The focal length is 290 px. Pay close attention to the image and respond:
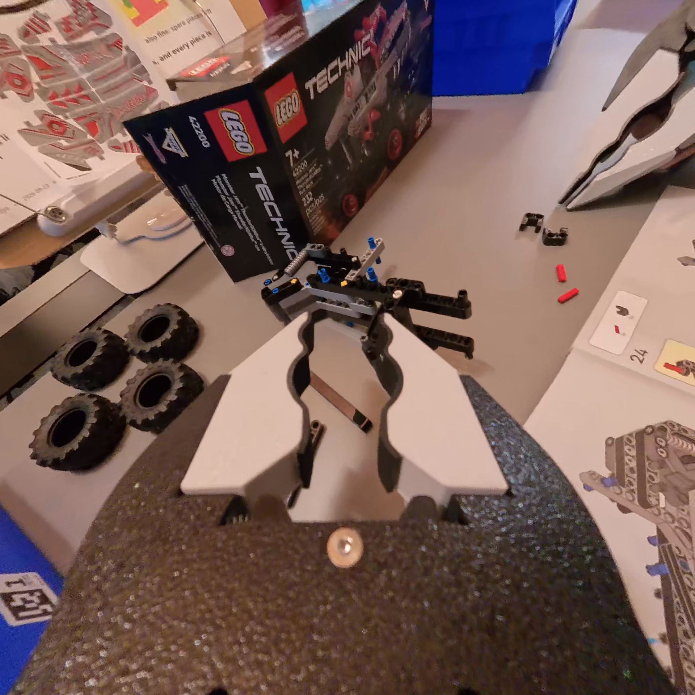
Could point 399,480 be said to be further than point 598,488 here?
No

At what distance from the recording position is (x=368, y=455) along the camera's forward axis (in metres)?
0.18

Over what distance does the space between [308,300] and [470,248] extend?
5.91 inches

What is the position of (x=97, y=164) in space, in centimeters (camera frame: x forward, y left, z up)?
(22.2, 19.1, 14.0)

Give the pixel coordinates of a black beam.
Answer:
(316, 433)

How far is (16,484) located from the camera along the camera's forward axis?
22.5 centimetres

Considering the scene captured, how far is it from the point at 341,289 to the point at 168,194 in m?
0.34

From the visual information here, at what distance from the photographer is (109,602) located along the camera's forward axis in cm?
4.6

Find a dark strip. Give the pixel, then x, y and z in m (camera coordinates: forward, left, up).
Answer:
[340,404], at (0.199, 0.005, -0.039)

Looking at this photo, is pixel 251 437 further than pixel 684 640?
No

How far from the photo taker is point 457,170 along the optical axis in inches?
12.51

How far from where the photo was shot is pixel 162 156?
0.662ft

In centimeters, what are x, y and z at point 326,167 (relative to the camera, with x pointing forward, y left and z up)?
(24.8, 1.8, 15.3)

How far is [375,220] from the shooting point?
0.994 ft

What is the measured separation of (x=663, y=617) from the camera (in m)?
0.12

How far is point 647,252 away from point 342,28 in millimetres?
277

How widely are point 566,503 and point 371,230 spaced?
28.1 cm

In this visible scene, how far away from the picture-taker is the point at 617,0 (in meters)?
0.47

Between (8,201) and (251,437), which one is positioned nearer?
(251,437)
